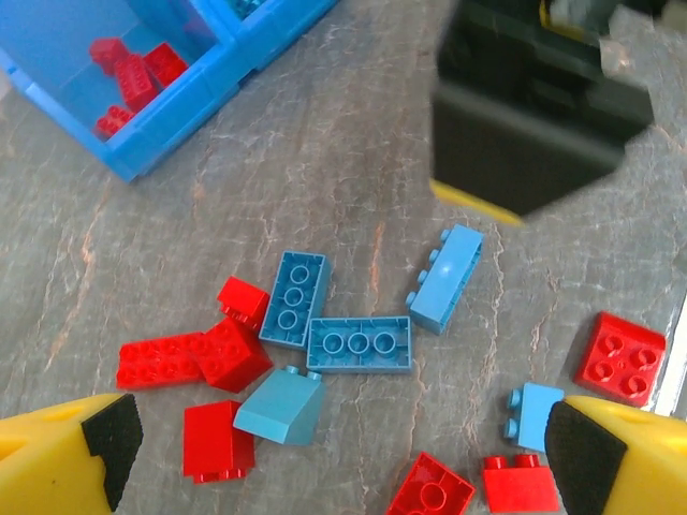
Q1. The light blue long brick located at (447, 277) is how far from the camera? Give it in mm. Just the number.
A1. 253

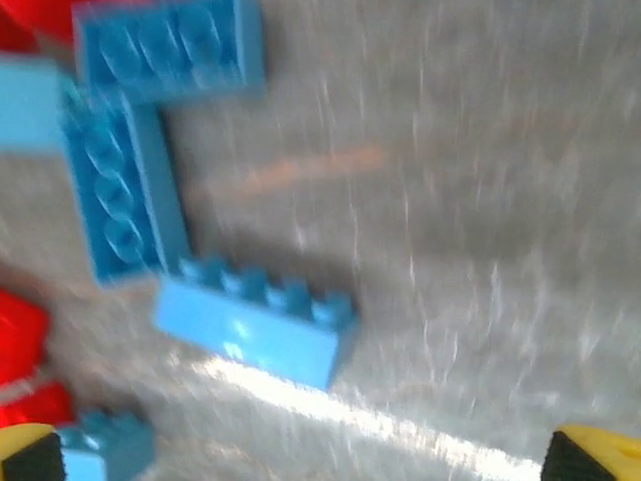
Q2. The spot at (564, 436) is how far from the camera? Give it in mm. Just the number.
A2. 88

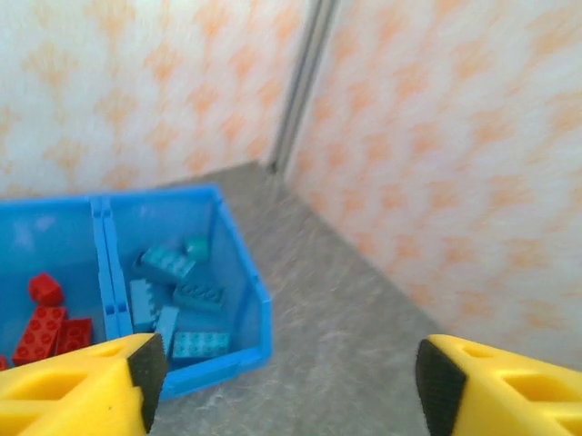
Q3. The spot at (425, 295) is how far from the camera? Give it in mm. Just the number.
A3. 647

